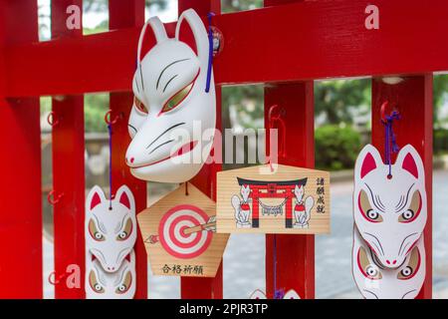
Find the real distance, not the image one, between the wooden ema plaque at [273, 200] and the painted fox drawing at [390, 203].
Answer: about 0.15 metres
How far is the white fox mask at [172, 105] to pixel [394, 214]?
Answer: about 0.33 metres
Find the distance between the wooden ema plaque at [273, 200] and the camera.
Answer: about 1.23 metres
